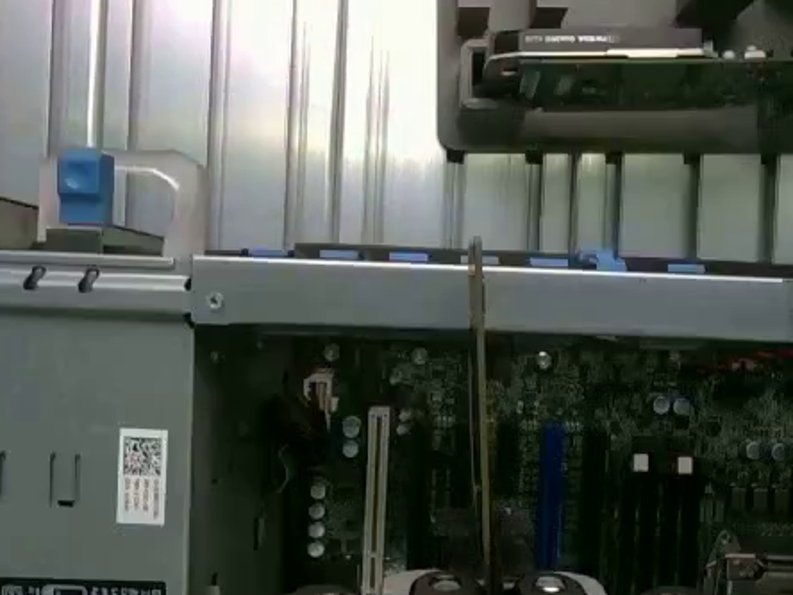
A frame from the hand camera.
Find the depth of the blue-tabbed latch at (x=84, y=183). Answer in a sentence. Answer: From where the picture was taken, the blue-tabbed latch at (x=84, y=183) is about 19.0 centimeters away.
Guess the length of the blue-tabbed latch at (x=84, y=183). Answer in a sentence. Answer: The true length of the blue-tabbed latch at (x=84, y=183), not its pixel size, is 2.0 centimeters.
